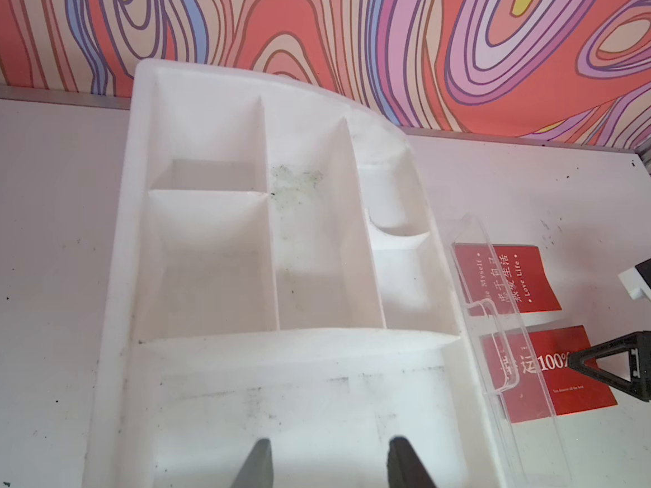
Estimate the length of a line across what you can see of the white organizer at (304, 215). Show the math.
Real span ≈ 17.5 cm
Edge pixels: (104, 324), (465, 324)
Span in the image = 465 - 104 = 361 px
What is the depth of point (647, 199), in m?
0.69
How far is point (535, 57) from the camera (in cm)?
56.4
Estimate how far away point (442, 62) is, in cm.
55.0
